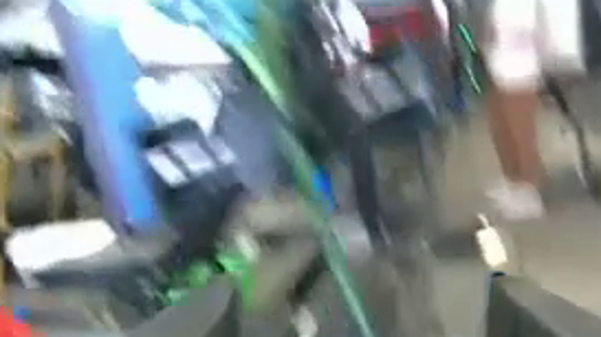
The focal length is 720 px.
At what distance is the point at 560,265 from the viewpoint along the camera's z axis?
11.119 feet

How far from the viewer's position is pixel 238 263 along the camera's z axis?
944mm

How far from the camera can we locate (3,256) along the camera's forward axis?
1.036 m

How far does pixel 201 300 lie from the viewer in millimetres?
95

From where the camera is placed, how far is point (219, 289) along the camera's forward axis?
0.099m

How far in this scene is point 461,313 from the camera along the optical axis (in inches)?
37.05

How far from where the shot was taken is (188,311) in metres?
0.090
